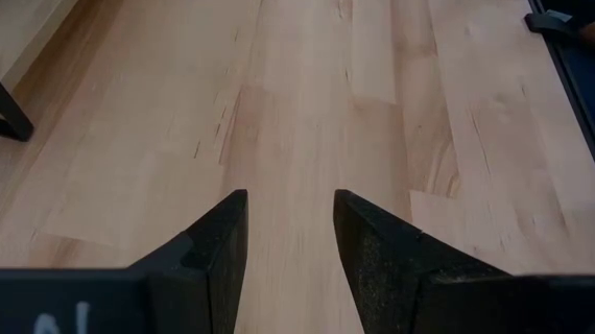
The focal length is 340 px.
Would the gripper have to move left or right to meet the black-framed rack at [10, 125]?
left

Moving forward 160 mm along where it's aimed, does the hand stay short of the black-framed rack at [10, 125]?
no

